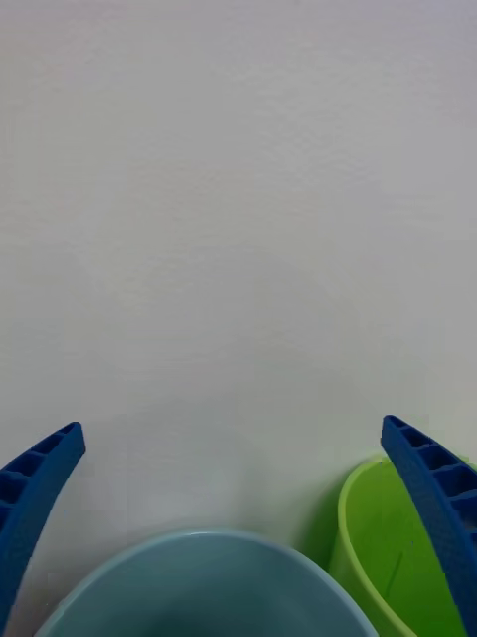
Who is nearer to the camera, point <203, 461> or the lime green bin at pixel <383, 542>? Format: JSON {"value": "point <203, 461>"}
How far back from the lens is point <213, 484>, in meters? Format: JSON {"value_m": 0.238}
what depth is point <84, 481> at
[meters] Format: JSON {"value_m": 0.201}
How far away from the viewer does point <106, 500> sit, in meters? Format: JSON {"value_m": 0.211}
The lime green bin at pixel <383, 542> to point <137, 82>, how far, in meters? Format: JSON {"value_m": 0.363}
